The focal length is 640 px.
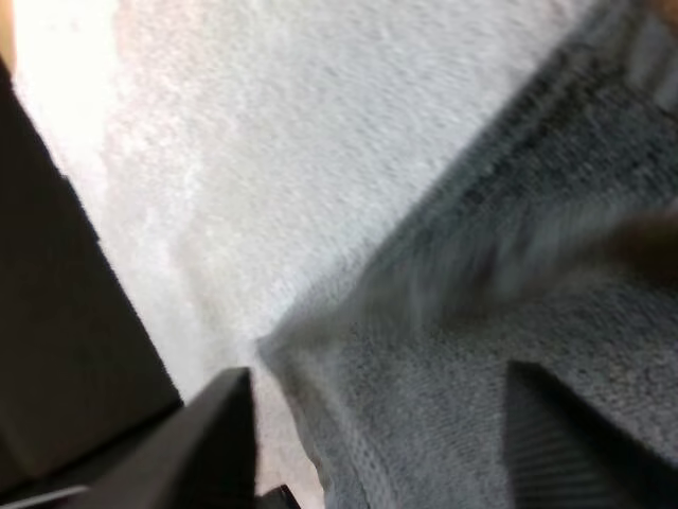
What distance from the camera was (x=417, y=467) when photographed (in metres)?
0.28

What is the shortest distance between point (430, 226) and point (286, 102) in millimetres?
79

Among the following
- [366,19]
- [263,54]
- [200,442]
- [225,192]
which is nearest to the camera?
[200,442]

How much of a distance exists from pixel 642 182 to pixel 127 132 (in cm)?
33.9

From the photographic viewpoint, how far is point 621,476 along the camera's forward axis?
0.258ft

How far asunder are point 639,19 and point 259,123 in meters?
0.17

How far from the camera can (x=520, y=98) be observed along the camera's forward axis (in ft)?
0.52

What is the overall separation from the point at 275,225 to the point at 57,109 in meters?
0.32

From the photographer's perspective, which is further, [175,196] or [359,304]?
[175,196]

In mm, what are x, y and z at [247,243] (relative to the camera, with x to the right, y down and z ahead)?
(-50, -11, 327)

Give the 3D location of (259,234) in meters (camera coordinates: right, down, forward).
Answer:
(-0.042, -0.014, 0.311)

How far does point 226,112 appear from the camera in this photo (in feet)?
0.94

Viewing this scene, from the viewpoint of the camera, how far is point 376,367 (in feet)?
0.88

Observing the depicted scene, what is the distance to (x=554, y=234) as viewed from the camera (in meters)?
0.17

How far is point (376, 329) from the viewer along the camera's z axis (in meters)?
0.26

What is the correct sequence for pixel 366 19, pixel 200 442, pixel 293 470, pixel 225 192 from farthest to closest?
pixel 293 470 > pixel 225 192 > pixel 366 19 > pixel 200 442

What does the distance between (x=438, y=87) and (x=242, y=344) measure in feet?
0.83

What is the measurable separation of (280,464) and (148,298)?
0.19 metres

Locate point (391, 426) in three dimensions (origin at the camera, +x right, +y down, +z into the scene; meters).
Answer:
(0.019, 0.070, 0.280)

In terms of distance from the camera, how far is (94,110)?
17.41 inches

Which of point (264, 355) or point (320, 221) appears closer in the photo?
point (320, 221)

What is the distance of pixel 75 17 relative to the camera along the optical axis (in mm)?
397

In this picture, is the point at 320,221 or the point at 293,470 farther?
the point at 293,470
